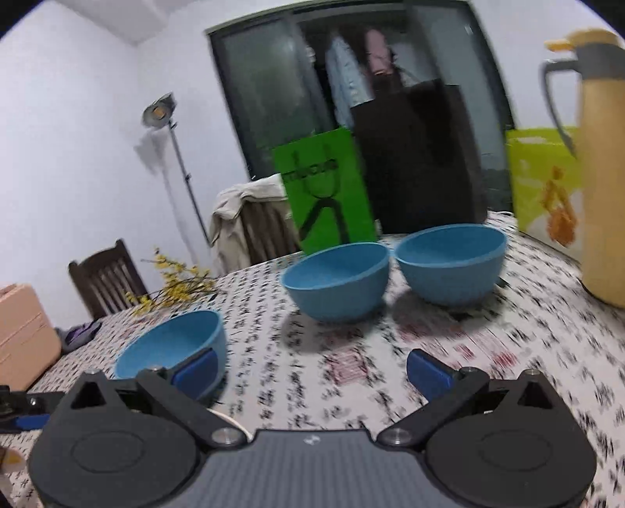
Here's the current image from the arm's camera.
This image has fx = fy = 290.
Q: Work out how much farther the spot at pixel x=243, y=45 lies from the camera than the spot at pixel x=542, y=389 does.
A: 160 centimeters
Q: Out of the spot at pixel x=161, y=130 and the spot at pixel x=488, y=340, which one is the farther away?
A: the spot at pixel x=161, y=130
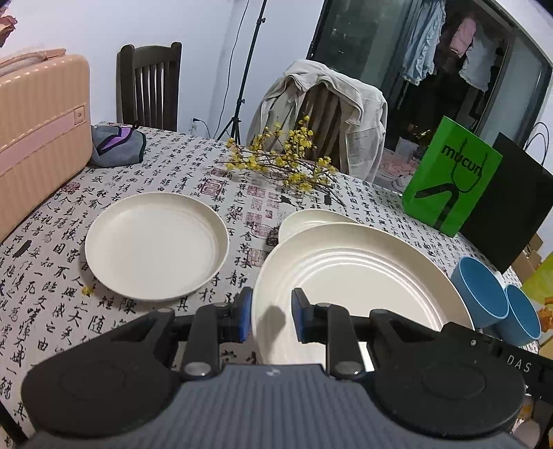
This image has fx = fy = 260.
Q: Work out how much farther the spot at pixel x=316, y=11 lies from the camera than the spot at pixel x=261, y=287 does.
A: 115 centimeters
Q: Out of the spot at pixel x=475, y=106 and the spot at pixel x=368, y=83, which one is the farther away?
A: the spot at pixel x=475, y=106
